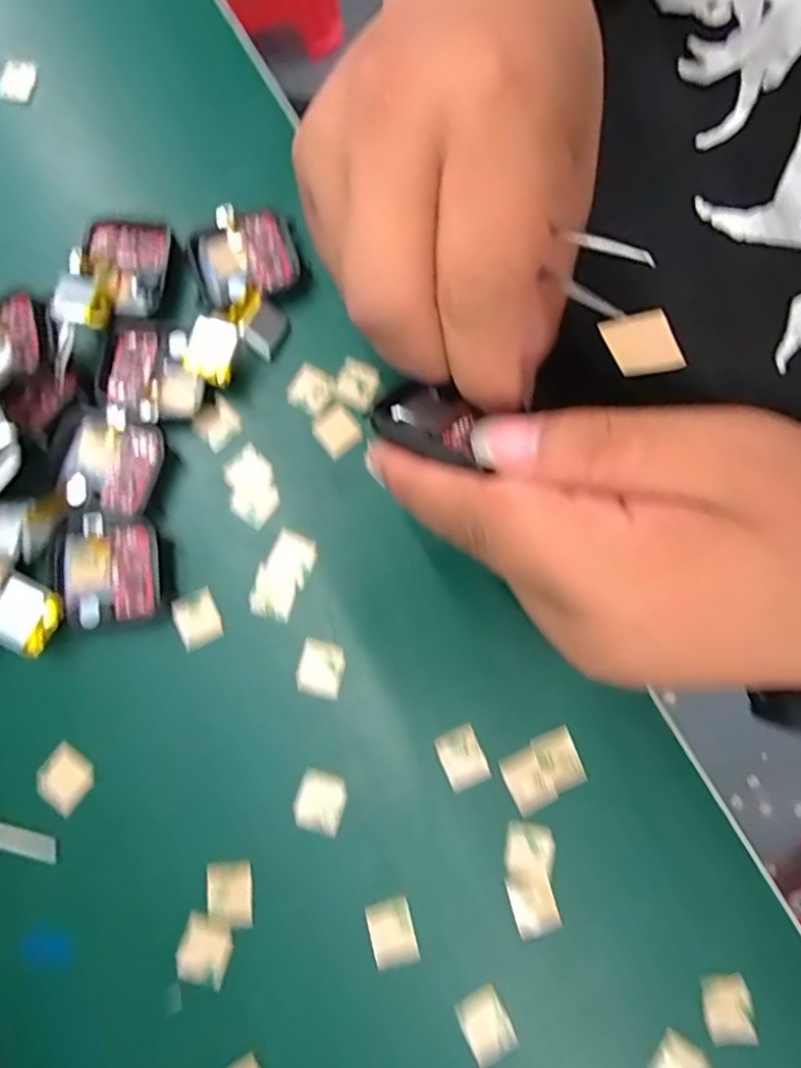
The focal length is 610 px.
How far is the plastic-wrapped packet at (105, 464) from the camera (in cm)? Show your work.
Opposite edges: (65, 454), (159, 478)
Physical span ≈ 3.7 cm
Span in the image = √((159 − 65)² + (478 − 454)²) = 97 px
Distance = focal length × physical span / span in the image = 610 × 3.7 / 97 = 23.3 cm
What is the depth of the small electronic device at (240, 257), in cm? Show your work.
Opposite edges: (191, 260), (302, 260)
Physical span ≈ 4.6 cm
Span in the image = 302 − 191 = 111 px
Distance = focal length × physical span / span in the image = 610 × 4.6 / 111 = 25.3 cm
